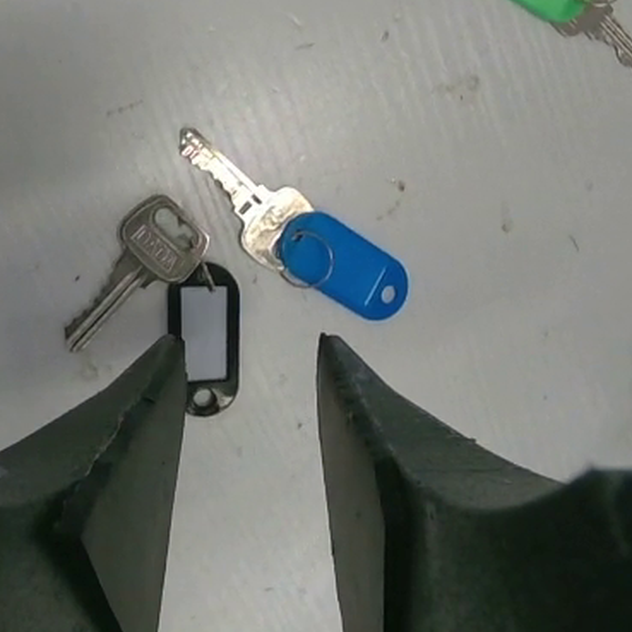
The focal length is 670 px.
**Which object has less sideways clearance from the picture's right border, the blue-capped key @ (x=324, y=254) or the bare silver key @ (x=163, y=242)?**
the blue-capped key

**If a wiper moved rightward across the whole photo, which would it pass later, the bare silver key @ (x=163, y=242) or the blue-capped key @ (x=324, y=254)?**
the blue-capped key

